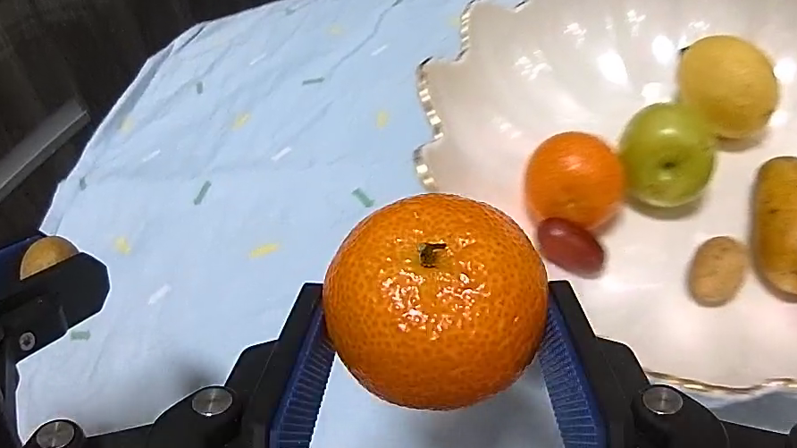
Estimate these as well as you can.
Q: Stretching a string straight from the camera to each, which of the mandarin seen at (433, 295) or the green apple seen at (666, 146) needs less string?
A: the mandarin
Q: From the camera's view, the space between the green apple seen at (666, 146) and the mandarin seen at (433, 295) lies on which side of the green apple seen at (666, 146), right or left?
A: left
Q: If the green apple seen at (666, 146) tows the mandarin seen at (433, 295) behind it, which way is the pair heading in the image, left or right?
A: right
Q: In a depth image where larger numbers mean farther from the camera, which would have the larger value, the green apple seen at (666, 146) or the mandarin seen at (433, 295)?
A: the green apple
